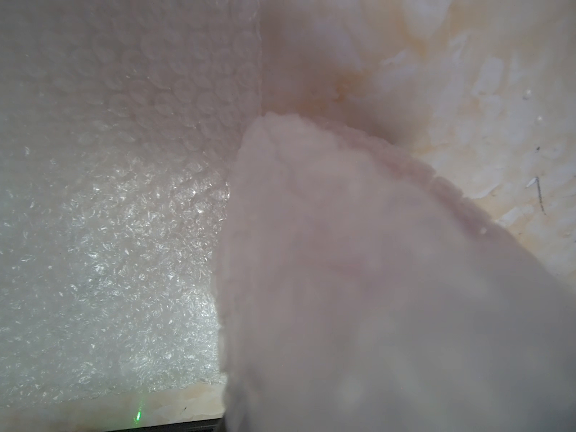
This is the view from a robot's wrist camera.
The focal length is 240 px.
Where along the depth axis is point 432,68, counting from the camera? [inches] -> 4.8 in.
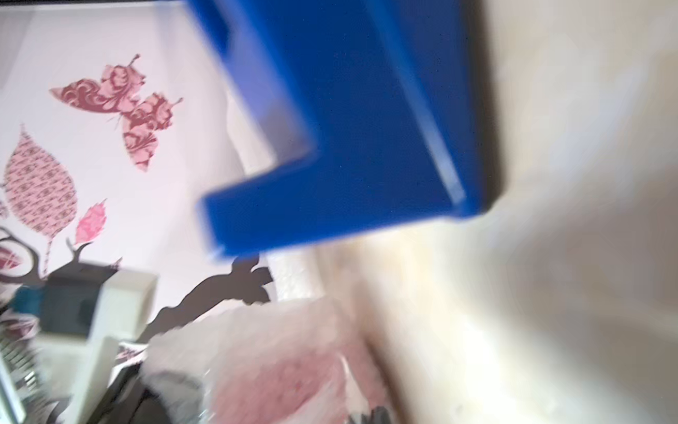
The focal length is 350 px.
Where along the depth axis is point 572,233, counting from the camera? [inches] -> 2.7 in.
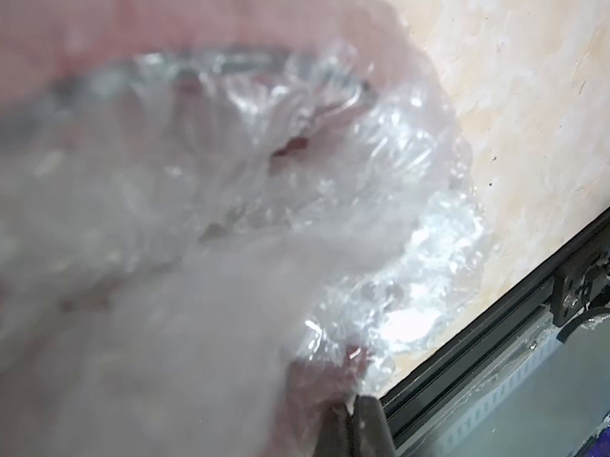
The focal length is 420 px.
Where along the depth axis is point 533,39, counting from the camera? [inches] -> 7.8 in.
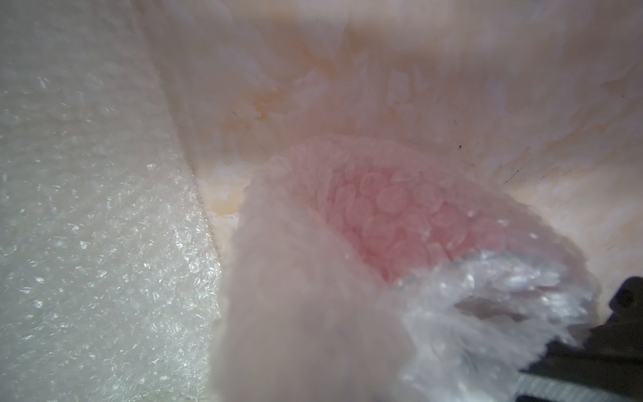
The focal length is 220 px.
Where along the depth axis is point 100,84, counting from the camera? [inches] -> 3.9 in.
